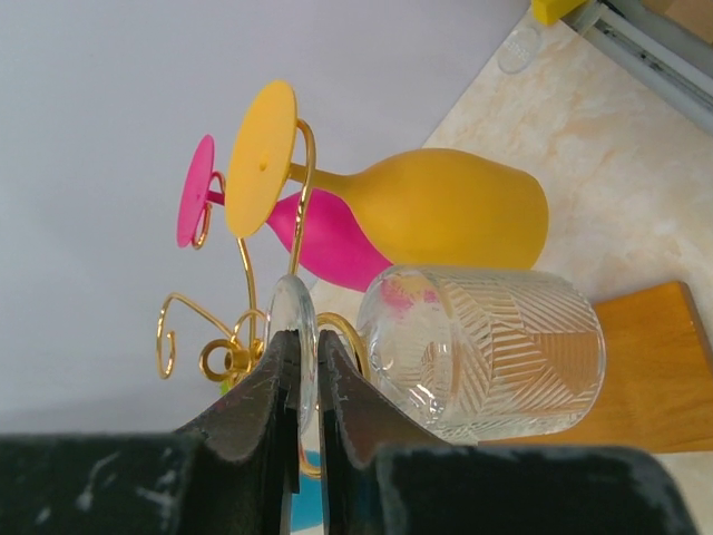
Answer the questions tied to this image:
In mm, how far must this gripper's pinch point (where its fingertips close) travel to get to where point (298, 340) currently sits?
18

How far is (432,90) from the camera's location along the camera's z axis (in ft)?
1.954

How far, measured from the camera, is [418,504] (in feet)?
0.109

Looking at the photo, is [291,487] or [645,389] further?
[645,389]

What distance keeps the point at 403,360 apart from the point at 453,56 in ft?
1.630

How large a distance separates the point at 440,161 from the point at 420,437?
0.687 ft

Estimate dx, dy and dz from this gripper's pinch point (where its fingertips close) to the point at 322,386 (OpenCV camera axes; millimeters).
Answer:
(7, 4, -45)

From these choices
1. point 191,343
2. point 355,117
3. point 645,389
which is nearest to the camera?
point 645,389

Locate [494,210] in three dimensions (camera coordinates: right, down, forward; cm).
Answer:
(7.4, -3.1, 26.6)

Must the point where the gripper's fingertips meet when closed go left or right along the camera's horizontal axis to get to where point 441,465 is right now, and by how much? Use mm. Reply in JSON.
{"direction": "right", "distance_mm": 20}

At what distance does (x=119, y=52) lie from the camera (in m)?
0.449

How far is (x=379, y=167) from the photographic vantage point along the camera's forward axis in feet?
0.856

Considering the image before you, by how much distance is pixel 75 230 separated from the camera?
23.09 inches

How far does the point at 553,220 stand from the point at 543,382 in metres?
0.355

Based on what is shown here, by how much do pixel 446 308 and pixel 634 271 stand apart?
32.5 centimetres

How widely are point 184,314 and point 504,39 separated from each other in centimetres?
60.5

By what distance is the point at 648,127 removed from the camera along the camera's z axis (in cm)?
42.7

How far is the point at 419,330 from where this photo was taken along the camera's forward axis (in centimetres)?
16.5

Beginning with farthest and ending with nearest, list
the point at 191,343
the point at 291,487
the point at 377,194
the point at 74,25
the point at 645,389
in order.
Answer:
the point at 191,343
the point at 74,25
the point at 645,389
the point at 377,194
the point at 291,487

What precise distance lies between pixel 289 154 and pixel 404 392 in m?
0.105

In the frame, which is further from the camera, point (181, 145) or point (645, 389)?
point (181, 145)

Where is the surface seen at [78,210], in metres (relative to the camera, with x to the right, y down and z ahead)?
(-0.341, -0.071, 0.566)

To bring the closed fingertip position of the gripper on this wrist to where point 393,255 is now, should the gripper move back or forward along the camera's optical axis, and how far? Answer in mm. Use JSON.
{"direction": "forward", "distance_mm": 122}

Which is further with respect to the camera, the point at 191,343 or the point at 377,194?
the point at 191,343

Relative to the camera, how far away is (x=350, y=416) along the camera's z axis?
0.081 meters

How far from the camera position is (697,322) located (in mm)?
365

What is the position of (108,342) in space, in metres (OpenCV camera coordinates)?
(-0.413, 0.125, 0.771)
